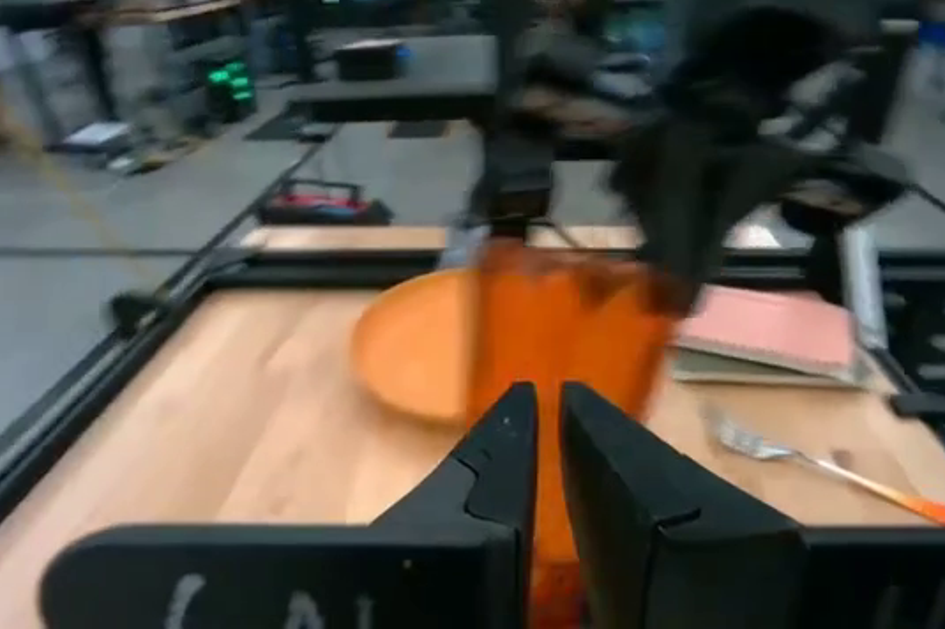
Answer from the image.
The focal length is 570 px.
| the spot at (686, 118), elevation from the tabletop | 28.4 centimetres |
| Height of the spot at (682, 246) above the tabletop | 24.3 centimetres |
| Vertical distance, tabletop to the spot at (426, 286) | 1.9 centimetres |
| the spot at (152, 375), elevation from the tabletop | 0.0 centimetres |
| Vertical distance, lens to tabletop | 34.8 centimetres |
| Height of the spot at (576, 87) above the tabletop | 29.4 centimetres |
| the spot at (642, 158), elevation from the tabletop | 26.8 centimetres |
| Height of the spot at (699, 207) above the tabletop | 25.2 centimetres |
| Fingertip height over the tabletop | 27.2 centimetres |
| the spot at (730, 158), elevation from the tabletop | 26.9 centimetres |
